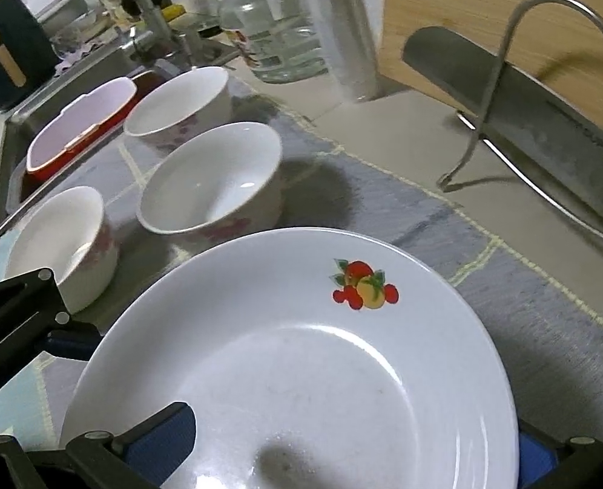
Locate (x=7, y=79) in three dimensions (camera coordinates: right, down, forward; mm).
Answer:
(-759, -449, 927)

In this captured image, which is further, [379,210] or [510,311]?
[379,210]

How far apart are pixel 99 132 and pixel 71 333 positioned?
44.6 cm

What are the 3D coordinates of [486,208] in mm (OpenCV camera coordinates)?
(116, -25, 269)

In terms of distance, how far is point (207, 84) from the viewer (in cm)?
41.2

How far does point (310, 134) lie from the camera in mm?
372

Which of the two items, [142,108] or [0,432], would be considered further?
[142,108]

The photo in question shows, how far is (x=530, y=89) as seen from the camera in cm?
19.2

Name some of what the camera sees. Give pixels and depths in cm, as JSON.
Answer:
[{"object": "white ceramic bowls", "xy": [210, 187], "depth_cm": 34.3}]

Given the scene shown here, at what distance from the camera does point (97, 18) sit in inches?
45.06

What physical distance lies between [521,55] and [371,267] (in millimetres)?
146

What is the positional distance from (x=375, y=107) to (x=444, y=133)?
0.253 ft

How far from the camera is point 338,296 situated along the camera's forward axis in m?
0.163

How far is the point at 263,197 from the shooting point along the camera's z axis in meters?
0.271

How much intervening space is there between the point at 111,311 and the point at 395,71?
0.268m

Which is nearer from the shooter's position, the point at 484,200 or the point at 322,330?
the point at 322,330

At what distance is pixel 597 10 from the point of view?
15.1 cm

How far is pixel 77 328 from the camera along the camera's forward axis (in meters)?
0.191
